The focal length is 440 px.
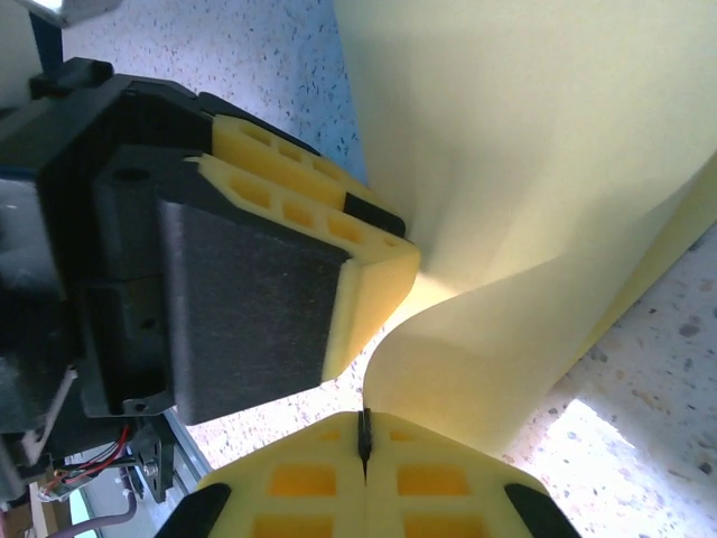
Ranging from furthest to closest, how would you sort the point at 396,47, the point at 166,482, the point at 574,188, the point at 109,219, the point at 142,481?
the point at 142,481 > the point at 166,482 > the point at 396,47 > the point at 574,188 > the point at 109,219

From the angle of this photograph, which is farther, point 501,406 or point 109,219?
point 501,406

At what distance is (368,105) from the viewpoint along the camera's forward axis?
144 mm

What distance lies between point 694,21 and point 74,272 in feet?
0.401

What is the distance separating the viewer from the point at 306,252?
0.278ft

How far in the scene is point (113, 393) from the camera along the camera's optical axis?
10.2 centimetres

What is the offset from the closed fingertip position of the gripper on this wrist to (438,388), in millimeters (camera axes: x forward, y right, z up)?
(30, 21, 2)

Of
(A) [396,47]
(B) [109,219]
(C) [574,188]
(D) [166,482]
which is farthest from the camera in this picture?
(D) [166,482]

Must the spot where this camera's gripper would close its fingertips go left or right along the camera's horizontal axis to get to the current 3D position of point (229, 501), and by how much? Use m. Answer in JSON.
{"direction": "left", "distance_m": 0.019}

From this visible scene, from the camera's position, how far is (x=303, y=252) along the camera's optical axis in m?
0.084

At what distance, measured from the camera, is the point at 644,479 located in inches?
3.68

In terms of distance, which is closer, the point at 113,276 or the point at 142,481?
the point at 113,276

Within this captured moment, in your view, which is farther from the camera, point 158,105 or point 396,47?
point 396,47

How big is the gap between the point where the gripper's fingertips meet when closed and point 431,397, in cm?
3.7

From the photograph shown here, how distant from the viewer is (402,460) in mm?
70

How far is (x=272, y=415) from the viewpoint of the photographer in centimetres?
21.1

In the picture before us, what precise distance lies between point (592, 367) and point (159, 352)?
100mm

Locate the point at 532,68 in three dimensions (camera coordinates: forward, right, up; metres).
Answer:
(0.102, 0.041, 0.048)

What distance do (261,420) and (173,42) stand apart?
22.3 cm

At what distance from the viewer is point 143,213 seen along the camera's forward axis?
0.260 ft

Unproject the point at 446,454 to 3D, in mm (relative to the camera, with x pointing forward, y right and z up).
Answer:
(71, 14, -30)

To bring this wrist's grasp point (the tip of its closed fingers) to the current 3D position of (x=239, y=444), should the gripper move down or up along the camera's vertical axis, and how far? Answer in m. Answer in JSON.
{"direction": "down", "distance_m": 0.060}

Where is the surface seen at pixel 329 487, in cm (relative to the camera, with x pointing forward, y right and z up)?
(7.1, -0.5, -3.5)

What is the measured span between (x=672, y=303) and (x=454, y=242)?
0.176ft

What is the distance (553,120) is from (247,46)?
0.494ft

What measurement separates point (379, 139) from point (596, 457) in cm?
10.7

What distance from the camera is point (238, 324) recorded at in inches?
3.54
